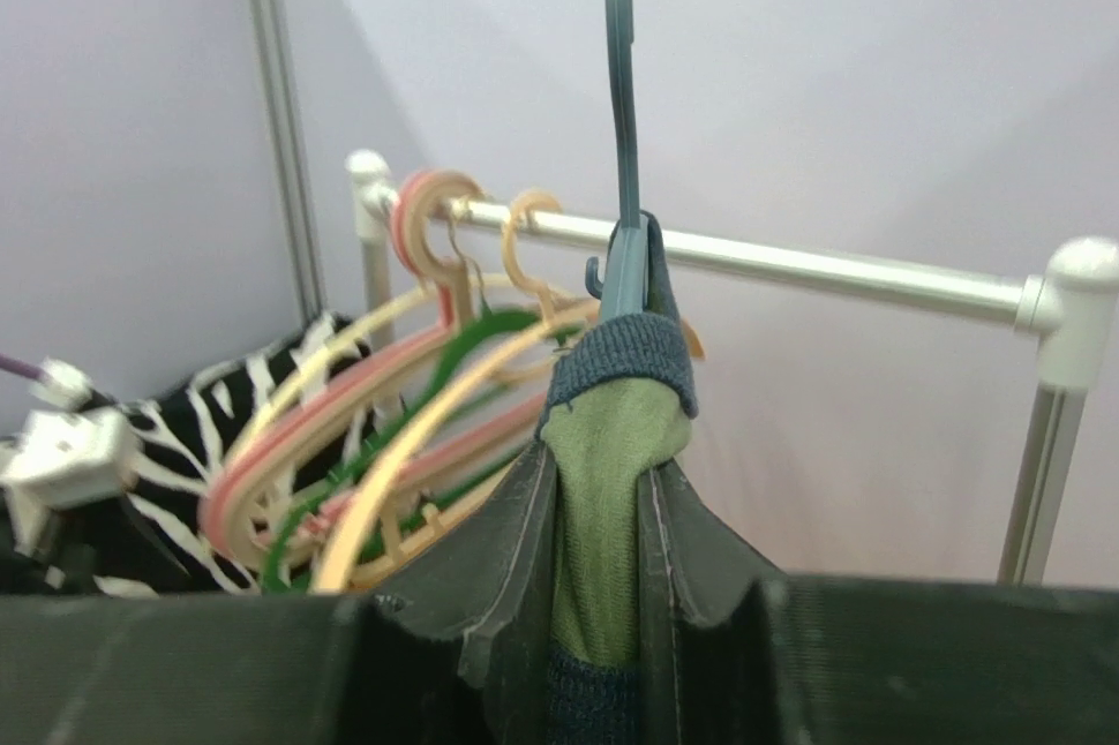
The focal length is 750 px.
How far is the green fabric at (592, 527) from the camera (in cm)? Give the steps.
Physical size: about 4.8 cm
Edge pixels: (563, 648), (628, 379)
Apparent size = sqrt((628 - 563)^2 + (648 - 379)^2) = 277 px
Depth = focal length * physical size / apparent size = 750 * 4.8 / 277 = 13.0 cm
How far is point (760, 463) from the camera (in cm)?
85.3
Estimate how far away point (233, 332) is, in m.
1.01
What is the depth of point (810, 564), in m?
0.87
